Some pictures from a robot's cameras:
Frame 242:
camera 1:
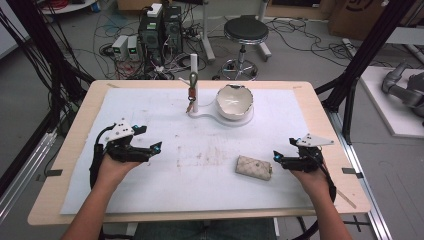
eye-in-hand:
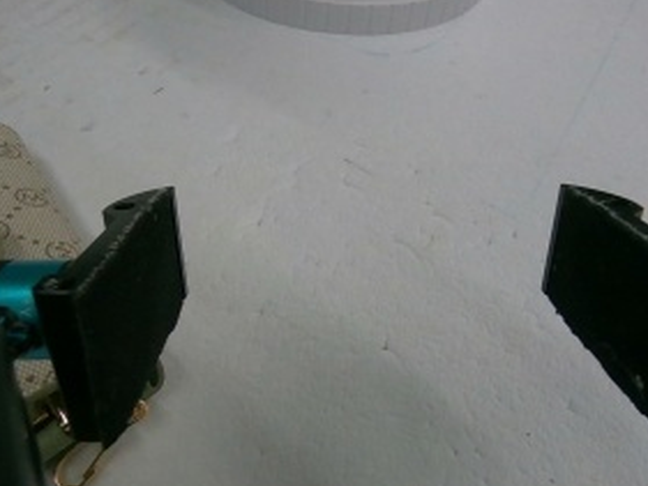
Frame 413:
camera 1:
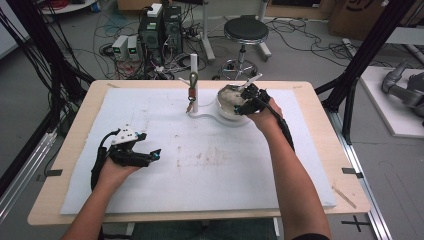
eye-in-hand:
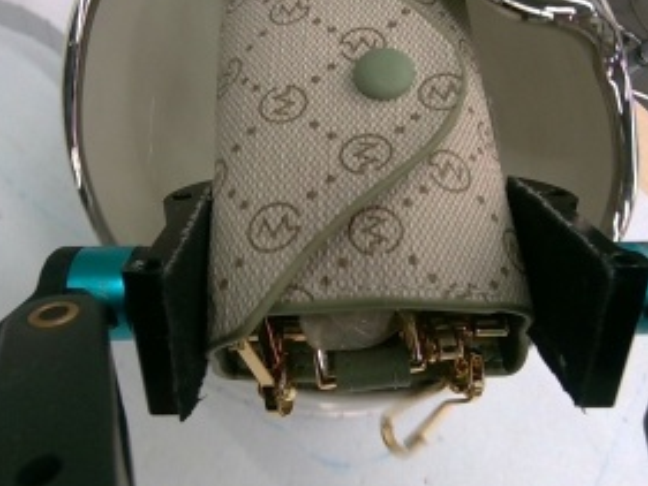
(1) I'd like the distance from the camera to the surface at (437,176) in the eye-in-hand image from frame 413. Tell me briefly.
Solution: 8.9 centimetres from the camera.
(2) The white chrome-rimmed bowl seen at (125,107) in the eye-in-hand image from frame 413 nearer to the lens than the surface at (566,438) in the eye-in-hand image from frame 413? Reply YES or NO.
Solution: YES.
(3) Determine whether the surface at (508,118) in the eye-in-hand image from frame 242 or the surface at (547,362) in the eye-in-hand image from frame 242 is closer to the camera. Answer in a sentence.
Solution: The closer one is the surface at (547,362) in the eye-in-hand image from frame 242.
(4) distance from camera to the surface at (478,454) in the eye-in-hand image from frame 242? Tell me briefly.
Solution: 12.7 centimetres, roughly.
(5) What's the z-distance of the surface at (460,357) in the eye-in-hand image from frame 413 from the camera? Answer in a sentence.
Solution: The surface at (460,357) in the eye-in-hand image from frame 413 sits about 8.7 centimetres away.
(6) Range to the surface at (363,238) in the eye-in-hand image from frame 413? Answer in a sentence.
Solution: It's about 8.4 centimetres away.
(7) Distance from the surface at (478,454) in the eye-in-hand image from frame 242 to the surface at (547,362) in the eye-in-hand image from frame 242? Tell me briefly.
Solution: About 3.6 centimetres, straight-line.
